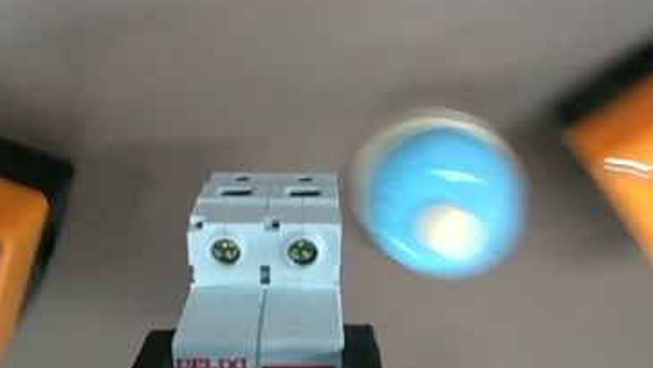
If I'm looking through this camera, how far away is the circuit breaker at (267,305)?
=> It's 15.6 centimeters away.
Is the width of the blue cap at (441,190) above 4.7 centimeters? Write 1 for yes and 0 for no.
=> 1
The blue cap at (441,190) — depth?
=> 25.0 centimeters, roughly.
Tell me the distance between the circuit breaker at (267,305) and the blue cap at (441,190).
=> That's roughly 11.2 centimeters.
